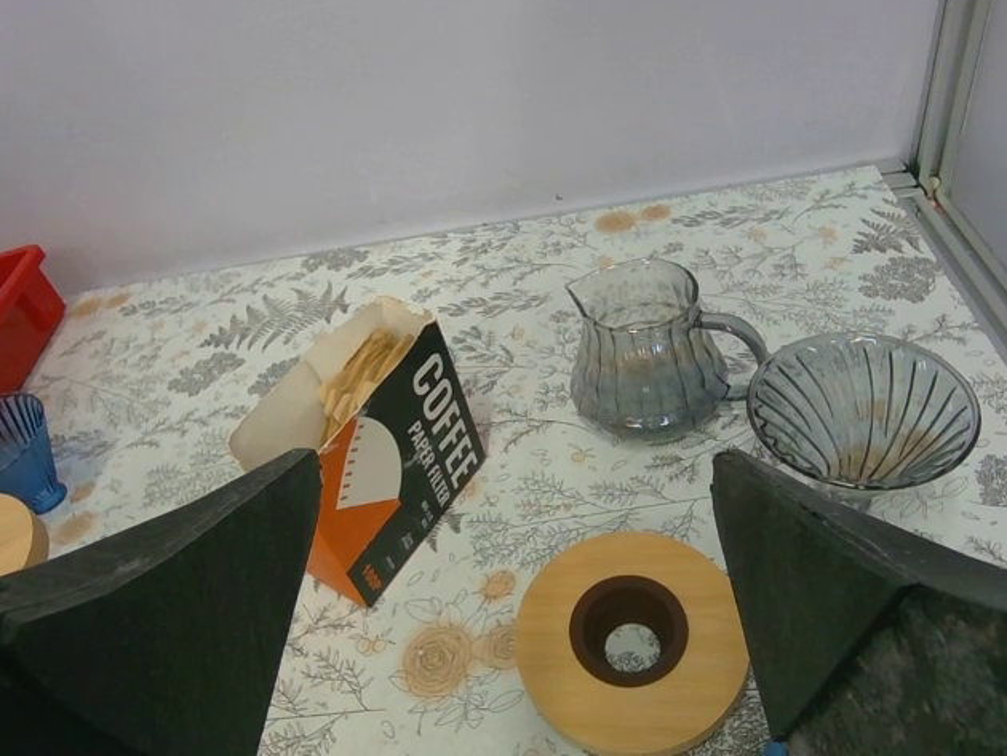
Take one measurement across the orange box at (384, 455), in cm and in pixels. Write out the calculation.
Actual size ≈ 13.6 cm
Opposite edges: (291, 370), (444, 511)
Size in pixels = √((444 − 291)² + (511 − 370)²) = 208 px
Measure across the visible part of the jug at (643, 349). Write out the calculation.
Actual size ≈ 12.9 cm
Opposite edges: (571, 281), (712, 414)
Size in pixels = √((712 − 571)² + (414 − 281)²) = 194 px
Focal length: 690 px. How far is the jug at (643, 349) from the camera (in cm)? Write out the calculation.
Depth = focal length × actual size / size in pixels = 690 × 12.9 / 194 = 45.9 cm
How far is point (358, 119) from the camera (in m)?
0.68
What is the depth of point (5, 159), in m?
0.73
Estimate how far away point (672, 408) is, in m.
0.45
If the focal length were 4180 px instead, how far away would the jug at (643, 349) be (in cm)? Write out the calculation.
Depth = focal length × actual size / size in pixels = 4180 × 12.9 / 194 = 277.9 cm
